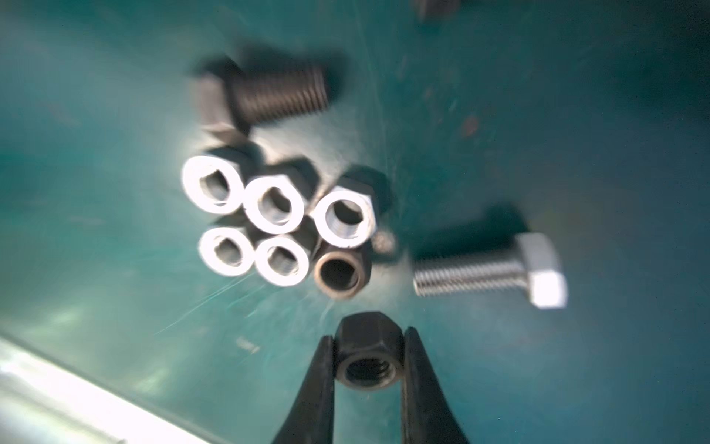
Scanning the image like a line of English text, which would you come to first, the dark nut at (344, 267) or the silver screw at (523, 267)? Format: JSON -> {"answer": "the dark nut"}
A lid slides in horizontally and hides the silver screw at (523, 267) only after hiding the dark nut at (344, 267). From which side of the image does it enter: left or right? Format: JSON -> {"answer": "left"}
